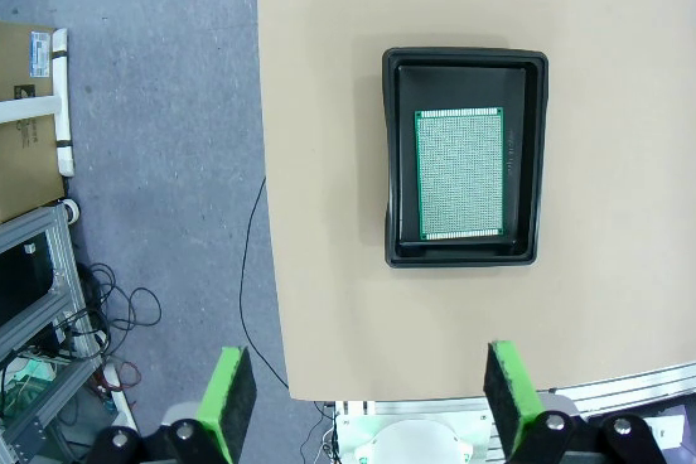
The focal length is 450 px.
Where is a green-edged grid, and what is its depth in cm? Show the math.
Pixel: (460, 175)
Edges: (458, 108), (463, 237)
Apparent size = √((463 − 458)² + (237 − 108)²) = 129 px
True size ≈ 12.0 cm
Distance from the camera = focal length × true size / apparent size = 450 × 12.0 / 129 = 41.9 cm
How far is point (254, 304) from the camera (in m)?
1.398
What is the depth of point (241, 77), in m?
1.196
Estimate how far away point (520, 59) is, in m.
0.346
